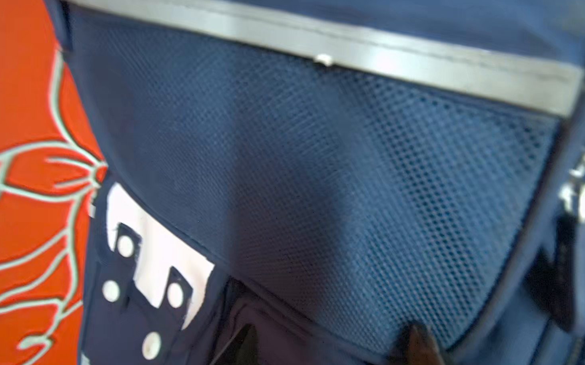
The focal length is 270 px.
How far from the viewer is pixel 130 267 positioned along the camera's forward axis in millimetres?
207

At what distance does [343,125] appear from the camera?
74 mm

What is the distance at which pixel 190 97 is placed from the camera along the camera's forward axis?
0.341 ft

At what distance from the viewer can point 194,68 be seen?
0.321 feet

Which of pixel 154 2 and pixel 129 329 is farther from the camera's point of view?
pixel 129 329

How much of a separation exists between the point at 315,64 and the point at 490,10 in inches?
1.62

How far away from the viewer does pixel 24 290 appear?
15.35 inches

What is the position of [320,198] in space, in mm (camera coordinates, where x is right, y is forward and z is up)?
(10, 89, -5)

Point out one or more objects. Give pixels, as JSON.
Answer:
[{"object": "mesh pocket", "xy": [356, 202]}]

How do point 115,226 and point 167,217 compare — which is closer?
point 167,217

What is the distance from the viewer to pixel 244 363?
90 mm

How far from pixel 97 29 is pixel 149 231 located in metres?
0.11

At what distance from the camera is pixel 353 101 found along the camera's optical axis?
0.07 m

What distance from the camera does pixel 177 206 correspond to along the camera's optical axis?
14.4 cm

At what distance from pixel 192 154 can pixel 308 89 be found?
0.206 feet

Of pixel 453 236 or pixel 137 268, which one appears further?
pixel 137 268

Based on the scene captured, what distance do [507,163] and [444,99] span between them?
20mm

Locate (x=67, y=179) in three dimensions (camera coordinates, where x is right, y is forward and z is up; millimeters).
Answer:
(-293, 403, 3)
